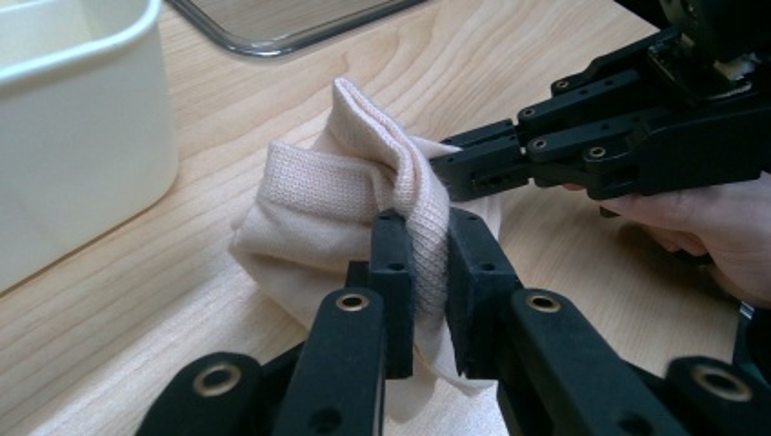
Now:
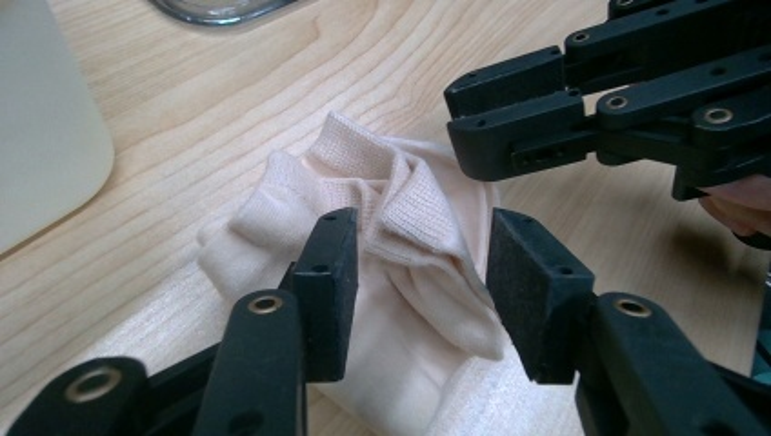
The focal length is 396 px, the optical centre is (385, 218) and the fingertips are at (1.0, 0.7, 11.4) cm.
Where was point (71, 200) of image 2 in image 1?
[142, 201]
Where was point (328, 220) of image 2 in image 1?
[384, 220]
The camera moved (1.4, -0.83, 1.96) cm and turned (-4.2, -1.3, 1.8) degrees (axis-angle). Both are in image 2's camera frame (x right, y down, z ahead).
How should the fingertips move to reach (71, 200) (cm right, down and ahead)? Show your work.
In image 1: (142, 201)
Lens distortion: small
With the camera's turn undone = (142, 201) rotated by (4.2, 1.3, -1.8) degrees = (152, 180)
Disparity in x = 152 - 71 = 81 px
Pixels from centre = 152 - 385 = -233 px
Depth = (focal length * move right - pixels from centre * move ahead) / disparity = (396 * 1.4 - (-233) * 1.96) / 81 = (554.4 - (-456.68)) / 81 = 1011.08 / 81 = 12.5 cm
Right of the camera = (x - centre x) * depth / focal length = (71 - 385) * 12.5 / 396 = -9.9 cm
Down from the camera = (y - centre y) * depth / focal length = (200 - 218) * 12.5 / 396 = -0.6 cm
From the fingertips = (right, down, depth) - fingertips = (-9.9, -0.6, 12.5) - (1.0, 0.7, 11.4) = (-10.9, -1.3, 1.1) cm
Is that point where the fingertips would close? no
